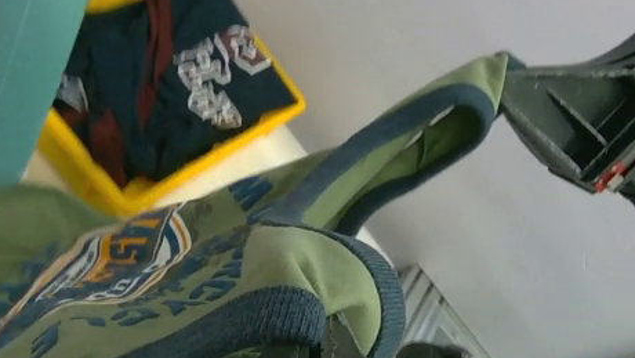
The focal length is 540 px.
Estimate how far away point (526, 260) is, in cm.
81.4
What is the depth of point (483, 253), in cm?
83.9
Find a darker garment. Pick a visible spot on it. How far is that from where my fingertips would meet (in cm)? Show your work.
Where the fingertips would meet: at (314, 319), depth ≈ 14.9 cm
Darker garment: at (170, 75), depth ≈ 61.5 cm
Ahead = object depth - fingertip depth = 61.5 - 14.9 = 46.6 cm
Right of the fingertips ≈ -16.1 cm
Down from the fingertips ≈ -21.8 cm
Distance = sqrt(ahead^2 + right^2 + down^2) = sqrt(46.6^2 + (-16.1)^2 + (-21.8)^2) = 53.9 cm
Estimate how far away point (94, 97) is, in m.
0.537
